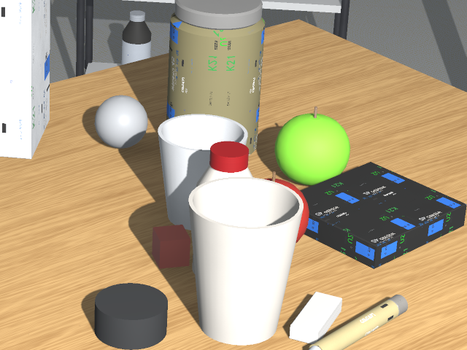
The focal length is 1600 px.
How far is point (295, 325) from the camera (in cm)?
118.7
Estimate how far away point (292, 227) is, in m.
1.146
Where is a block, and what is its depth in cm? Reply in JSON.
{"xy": [315, 318], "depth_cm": 119.8}
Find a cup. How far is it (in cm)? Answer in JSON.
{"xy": [242, 255], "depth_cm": 113.8}
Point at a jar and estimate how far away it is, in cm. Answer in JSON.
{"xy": [217, 61], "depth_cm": 140.7}
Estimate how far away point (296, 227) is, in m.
1.154
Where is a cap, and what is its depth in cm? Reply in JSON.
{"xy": [130, 316], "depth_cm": 116.2}
